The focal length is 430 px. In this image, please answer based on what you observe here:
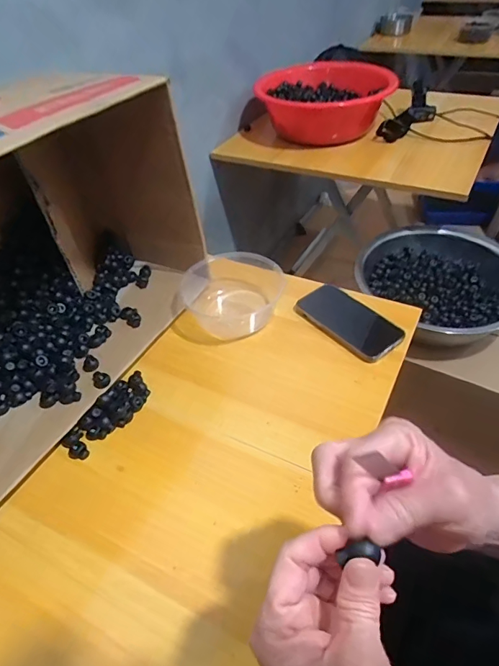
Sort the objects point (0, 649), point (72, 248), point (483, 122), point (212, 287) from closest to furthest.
point (0, 649) → point (72, 248) → point (212, 287) → point (483, 122)

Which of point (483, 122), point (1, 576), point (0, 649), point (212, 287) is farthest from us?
point (483, 122)

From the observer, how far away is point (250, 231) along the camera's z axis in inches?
62.84

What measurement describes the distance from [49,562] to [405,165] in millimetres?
1048

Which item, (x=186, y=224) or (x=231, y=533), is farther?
(x=186, y=224)

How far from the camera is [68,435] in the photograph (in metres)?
0.49

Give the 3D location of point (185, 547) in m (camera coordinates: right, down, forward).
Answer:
(-0.060, 0.203, 0.398)

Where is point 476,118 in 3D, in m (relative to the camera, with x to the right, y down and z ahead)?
(0.543, -0.512, 1.022)

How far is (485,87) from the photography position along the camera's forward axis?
2.24 metres

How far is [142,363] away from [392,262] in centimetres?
62.7

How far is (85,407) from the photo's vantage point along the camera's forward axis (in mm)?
500

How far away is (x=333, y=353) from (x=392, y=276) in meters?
0.41

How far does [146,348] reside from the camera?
0.57m

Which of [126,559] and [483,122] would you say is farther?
[483,122]

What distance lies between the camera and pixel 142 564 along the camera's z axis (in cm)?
39.1

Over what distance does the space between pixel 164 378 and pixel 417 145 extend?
842mm

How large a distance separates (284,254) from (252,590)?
147.7 cm

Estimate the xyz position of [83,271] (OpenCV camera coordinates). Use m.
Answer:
(-0.240, -0.088, 0.626)

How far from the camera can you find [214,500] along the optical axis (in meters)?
0.43

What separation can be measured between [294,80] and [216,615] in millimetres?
1161

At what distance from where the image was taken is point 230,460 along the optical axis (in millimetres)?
457

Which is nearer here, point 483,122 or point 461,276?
point 461,276

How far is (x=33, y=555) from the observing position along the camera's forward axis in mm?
404
